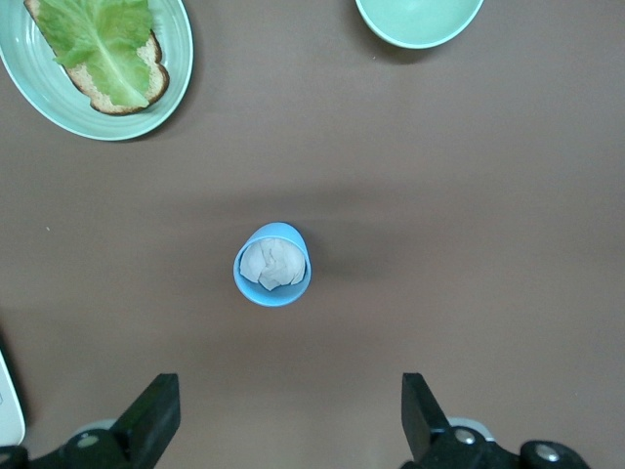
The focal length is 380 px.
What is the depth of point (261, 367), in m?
0.539
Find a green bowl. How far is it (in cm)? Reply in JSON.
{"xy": [406, 23], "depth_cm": 40.2}
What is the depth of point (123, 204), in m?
0.465
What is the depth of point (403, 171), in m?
0.464
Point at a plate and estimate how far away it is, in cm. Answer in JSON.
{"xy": [42, 80], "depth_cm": 41.0}
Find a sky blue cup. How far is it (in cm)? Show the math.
Pixel: (283, 295)
Endpoints: (248, 240), (302, 294)
Apparent size = sqrt((302 - 248)^2 + (294 - 240)^2) = 76 px
Physical size ≈ 8.1 cm
Distance from the camera = focal length * physical size / apparent size = 380 * 8.1 / 76 = 40.5 cm
